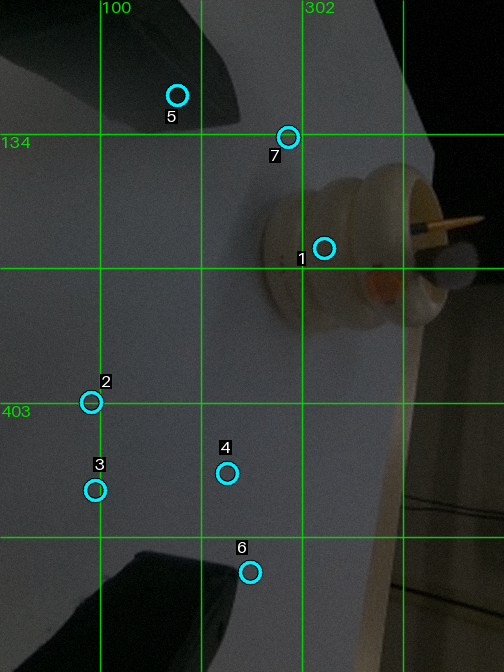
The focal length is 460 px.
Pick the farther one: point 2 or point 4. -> point 4
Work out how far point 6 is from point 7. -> It comes to 11.8 in.
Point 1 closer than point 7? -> Yes.
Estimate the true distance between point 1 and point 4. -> Straight line: 5.6 in.
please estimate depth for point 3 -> 7.8 in from the camera.
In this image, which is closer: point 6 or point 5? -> Point 5 is closer.
